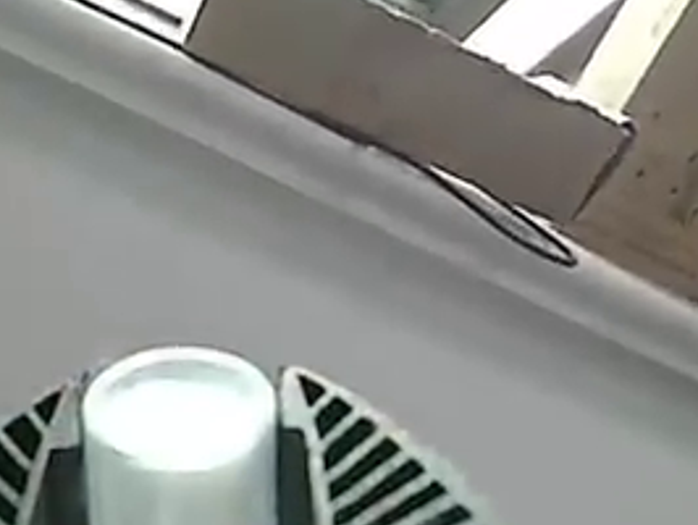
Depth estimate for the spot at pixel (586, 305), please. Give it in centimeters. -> Approx. 53.8 cm.
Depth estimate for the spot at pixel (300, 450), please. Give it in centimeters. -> Approx. 12.2 cm.
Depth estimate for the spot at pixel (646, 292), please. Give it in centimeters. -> Approx. 54.3 cm.
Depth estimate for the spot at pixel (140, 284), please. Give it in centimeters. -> Approx. 53.2 cm.
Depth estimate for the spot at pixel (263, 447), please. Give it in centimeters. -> Approx. 12.4 cm.
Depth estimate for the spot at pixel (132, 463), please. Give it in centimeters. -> Approx. 11.8 cm.
